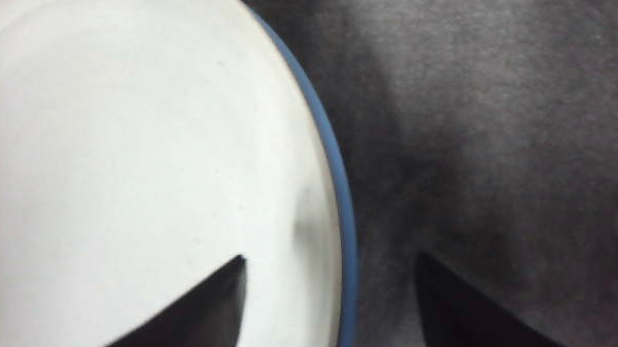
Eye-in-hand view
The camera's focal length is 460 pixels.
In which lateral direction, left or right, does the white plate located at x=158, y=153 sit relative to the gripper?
left
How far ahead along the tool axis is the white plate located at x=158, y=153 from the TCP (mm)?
50 millimetres
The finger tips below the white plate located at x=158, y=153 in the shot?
yes
